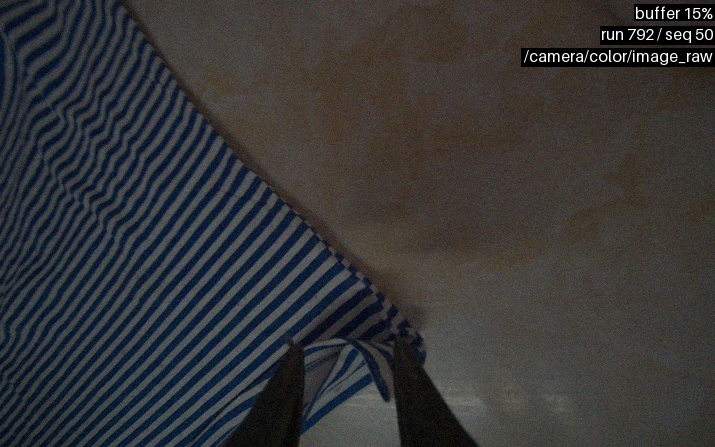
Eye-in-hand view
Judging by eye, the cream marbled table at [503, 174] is 12 cm from the camera.
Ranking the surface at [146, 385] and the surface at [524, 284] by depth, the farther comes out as the surface at [146, 385].
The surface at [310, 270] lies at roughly 15 cm from the camera.
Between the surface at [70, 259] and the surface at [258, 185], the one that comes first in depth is the surface at [258, 185].
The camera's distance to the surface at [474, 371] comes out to 13 cm.
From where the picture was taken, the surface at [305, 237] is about 14 cm away.
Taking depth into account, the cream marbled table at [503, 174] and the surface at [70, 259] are 31 cm apart.
